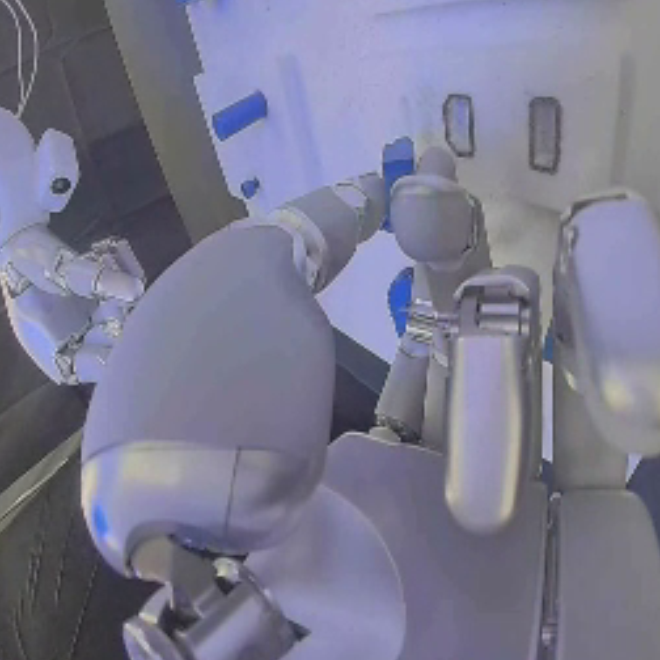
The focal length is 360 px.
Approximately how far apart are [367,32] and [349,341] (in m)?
0.251

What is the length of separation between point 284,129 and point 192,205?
0.419m

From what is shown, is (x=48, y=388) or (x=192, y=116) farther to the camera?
(x=48, y=388)

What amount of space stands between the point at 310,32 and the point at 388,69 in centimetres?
5.9

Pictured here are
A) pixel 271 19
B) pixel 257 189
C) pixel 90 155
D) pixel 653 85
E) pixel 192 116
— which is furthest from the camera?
pixel 90 155

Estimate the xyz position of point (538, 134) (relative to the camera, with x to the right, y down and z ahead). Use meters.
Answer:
(0.077, -0.055, 0.106)

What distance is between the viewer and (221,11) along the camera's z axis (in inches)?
8.51

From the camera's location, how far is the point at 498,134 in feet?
0.391

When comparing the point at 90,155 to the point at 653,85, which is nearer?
the point at 653,85

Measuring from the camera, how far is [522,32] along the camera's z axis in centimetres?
9.4

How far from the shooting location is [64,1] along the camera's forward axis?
615mm

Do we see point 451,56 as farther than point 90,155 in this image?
No

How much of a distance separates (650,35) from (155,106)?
0.596 m

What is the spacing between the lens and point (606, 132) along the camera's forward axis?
0.087 metres

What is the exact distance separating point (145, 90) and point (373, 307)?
0.489 m

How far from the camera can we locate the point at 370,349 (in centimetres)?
33.2

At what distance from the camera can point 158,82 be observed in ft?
1.361

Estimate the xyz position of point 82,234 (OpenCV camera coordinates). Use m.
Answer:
(-0.798, -0.207, 0.967)

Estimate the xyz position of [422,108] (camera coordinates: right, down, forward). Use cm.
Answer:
(4.1, -7.8, 14.0)

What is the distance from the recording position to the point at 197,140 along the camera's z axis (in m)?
0.403

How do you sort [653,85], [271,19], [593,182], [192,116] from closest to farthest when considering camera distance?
1. [653,85]
2. [593,182]
3. [271,19]
4. [192,116]

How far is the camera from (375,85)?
155 mm
